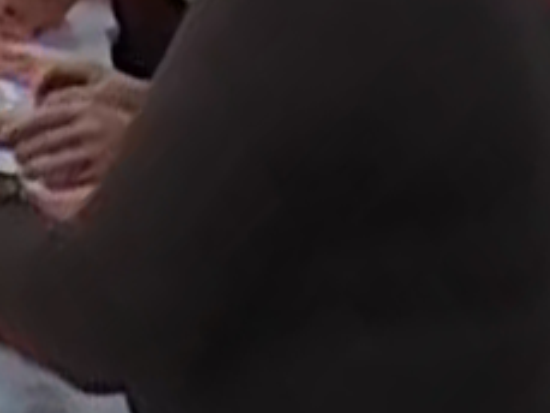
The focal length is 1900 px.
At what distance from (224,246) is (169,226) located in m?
0.040

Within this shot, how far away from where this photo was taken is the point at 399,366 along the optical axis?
1219 mm

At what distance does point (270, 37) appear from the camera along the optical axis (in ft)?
3.812

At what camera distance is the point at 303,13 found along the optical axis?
1.158 metres

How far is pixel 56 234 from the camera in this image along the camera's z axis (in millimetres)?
1258

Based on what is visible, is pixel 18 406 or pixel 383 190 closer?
pixel 383 190

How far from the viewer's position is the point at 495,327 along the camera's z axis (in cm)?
124.1

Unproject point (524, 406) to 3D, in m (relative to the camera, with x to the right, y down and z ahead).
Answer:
(0.164, 0.132, 1.261)

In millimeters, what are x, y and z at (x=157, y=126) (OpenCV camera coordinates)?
(-75, -51, 1205)

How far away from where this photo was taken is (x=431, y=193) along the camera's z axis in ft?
3.920

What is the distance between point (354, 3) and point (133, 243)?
214mm

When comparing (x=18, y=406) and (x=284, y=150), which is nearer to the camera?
(x=284, y=150)

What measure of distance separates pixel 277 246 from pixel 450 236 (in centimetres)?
10.9

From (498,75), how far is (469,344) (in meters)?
0.174

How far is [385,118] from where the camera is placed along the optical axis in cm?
118.7

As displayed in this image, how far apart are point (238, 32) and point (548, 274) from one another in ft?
0.920

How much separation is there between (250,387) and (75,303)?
13.1cm

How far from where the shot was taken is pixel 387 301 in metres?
1.208

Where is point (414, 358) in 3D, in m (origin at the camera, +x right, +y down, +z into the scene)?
(0.089, 0.097, 1.219)

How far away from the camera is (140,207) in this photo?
1.225 meters
